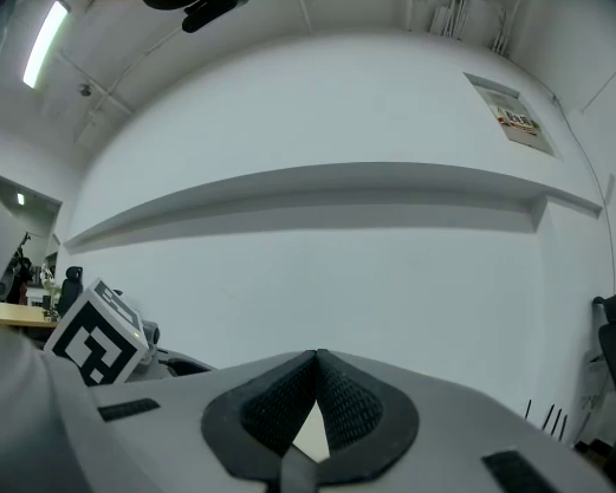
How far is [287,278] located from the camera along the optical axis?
65.7cm

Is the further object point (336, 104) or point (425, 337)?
point (336, 104)

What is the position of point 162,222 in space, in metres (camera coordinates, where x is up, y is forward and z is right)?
(0.157, 0.911, -0.871)

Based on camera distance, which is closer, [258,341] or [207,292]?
[258,341]

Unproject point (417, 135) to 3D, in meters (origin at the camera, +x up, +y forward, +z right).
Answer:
(0.400, 0.518, 0.379)

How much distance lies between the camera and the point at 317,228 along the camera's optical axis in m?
0.683

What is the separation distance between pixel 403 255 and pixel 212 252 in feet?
2.627

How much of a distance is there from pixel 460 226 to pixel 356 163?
0.474m

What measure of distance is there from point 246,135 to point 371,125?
49.9 cm

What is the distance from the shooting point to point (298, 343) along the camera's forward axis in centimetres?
58.7

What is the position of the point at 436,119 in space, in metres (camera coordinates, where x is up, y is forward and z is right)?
(0.501, 0.522, 0.485)

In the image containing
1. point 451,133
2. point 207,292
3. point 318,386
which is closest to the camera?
point 318,386

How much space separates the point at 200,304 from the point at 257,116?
34.74 inches

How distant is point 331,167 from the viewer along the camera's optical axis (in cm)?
56.5

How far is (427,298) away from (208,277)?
2.926 feet

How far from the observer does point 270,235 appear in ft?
2.355

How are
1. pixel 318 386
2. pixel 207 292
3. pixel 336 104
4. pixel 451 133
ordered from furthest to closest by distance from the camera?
pixel 207 292
pixel 336 104
pixel 451 133
pixel 318 386

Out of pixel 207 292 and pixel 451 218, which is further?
pixel 207 292

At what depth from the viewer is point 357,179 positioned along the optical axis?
62.2cm

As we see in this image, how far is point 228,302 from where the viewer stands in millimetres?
687

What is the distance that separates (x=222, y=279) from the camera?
719 mm

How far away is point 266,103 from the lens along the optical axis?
723mm

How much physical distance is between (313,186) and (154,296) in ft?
3.351
